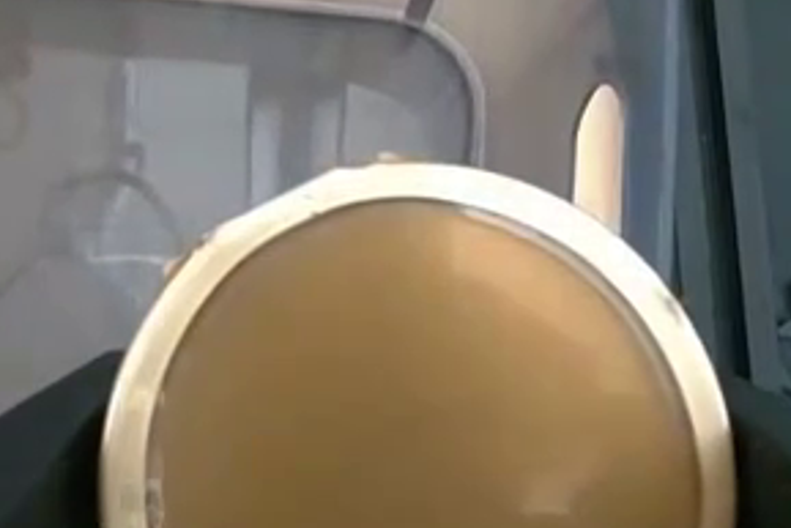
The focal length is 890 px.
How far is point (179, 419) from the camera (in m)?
0.079
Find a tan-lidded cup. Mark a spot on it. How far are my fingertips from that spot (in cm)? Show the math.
Where the fingertips would meet: at (386, 385), depth ≈ 10.9 cm
Tan-lidded cup: at (417, 439), depth ≈ 7.9 cm
Ahead = object depth - fingertip depth = 7.9 - 10.9 = -3.0 cm
Right of the fingertips ≈ 0.0 cm
Down from the fingertips ≈ 0.0 cm
Distance = √(ahead² + right² + down²) = √((-3.0)² + 0.0² + 0.0²) = 3.0 cm
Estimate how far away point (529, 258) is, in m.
0.081
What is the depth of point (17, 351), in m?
0.192
